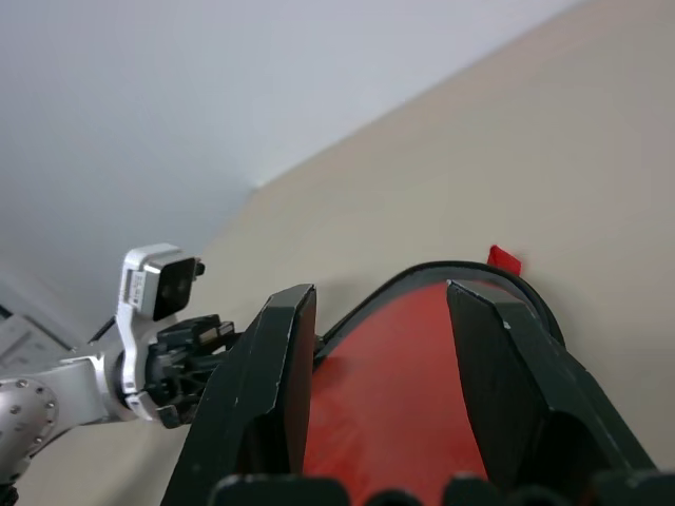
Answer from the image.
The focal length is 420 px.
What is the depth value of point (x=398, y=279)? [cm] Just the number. 28.4
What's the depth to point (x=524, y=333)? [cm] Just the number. 7.0
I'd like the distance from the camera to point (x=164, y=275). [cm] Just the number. 28.6
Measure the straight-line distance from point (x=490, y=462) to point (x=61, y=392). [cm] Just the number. 32.6
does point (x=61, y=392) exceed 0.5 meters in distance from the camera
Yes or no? no
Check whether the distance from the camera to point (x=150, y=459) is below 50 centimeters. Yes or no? yes
